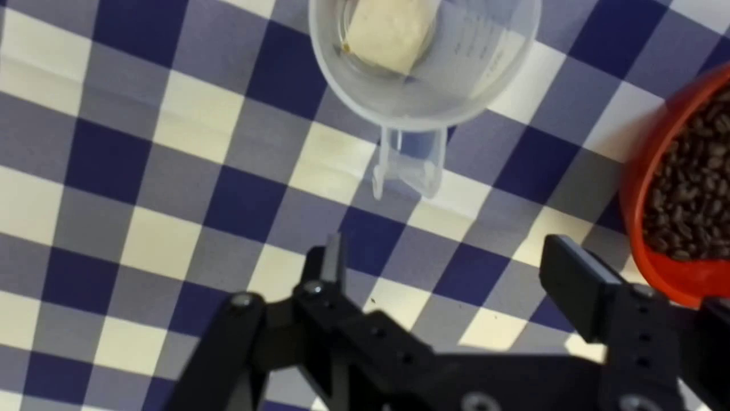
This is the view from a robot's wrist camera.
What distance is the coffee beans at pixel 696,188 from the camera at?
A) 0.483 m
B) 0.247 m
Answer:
B
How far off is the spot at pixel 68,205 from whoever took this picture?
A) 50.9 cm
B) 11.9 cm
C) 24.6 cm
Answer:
C
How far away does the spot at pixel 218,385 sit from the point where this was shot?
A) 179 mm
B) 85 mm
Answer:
B
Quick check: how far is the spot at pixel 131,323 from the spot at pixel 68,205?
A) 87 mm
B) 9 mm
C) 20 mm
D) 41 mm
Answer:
A
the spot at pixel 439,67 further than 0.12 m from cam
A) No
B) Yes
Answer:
B
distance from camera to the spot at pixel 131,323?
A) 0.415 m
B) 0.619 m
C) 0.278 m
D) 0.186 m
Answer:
C
